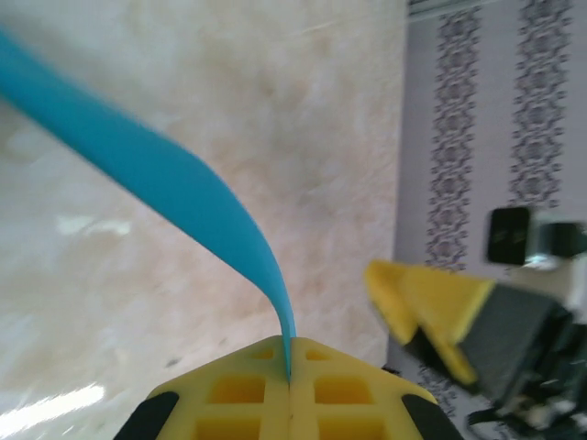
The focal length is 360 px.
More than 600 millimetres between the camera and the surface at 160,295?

no

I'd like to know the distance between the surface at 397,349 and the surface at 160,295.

The surface at 160,295 lies at a distance from the surface at 397,349 of about 610 millimetres.

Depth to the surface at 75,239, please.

The estimated depth of the surface at 75,239 from the camera is 188 millimetres.

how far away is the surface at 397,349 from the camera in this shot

Seen from the camera, the surface at 397,349 lies at a depth of 721 millimetres.

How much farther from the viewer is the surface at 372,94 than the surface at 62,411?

In this image, the surface at 372,94 is behind the surface at 62,411 by roughly 334 millimetres.

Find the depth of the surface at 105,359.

The distance from the camera to the surface at 105,359 is 205 millimetres.

